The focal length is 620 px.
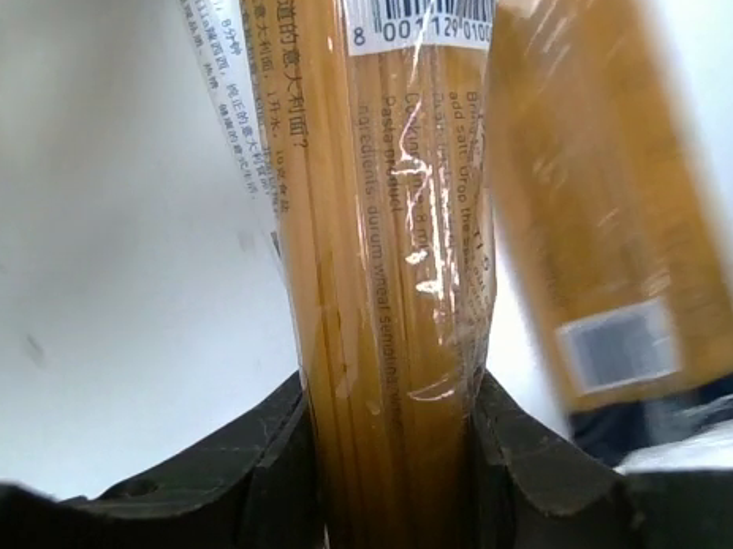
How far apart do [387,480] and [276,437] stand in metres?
0.022

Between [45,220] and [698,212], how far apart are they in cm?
24.1

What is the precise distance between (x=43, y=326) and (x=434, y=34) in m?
0.205

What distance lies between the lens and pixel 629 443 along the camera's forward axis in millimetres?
229

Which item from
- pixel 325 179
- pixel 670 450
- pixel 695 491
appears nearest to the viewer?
pixel 695 491

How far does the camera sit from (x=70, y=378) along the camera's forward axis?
0.244 m

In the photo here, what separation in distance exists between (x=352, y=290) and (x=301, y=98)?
3.1cm

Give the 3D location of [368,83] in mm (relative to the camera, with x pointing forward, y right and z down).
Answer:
(96, 0, -29)

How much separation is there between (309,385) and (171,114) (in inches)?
6.40

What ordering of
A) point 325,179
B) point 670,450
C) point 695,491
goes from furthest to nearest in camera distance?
point 670,450
point 325,179
point 695,491

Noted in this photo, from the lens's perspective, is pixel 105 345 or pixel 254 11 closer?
pixel 254 11

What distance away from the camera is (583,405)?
9.26 inches

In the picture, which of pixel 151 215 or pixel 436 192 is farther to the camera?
pixel 151 215

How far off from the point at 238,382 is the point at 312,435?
136mm

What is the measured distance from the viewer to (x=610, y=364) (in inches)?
8.81

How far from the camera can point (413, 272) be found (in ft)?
0.334

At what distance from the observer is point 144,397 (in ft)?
0.804

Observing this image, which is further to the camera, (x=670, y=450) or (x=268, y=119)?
(x=670, y=450)

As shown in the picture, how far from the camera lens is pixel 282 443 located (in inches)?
3.75

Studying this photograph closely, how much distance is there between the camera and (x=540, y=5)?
21.0cm

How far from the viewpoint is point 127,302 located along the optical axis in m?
0.243

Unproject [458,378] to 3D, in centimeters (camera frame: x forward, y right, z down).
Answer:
(10.7, 1.6, 1.8)

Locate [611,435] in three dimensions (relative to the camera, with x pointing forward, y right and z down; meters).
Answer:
(0.231, 0.096, 0.063)
